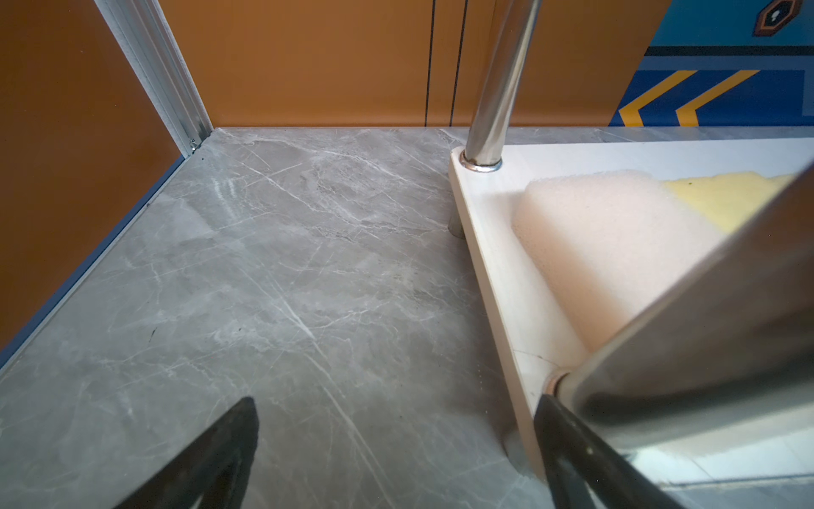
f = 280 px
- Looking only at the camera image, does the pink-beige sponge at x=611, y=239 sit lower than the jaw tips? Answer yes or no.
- No.
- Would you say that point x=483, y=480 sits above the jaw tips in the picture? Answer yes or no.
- No.
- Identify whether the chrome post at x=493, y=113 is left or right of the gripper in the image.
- Right.
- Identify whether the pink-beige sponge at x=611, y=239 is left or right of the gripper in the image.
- Right.
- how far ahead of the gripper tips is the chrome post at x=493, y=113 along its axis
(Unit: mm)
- 133 mm.
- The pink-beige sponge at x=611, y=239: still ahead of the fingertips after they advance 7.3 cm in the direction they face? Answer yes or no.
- No.
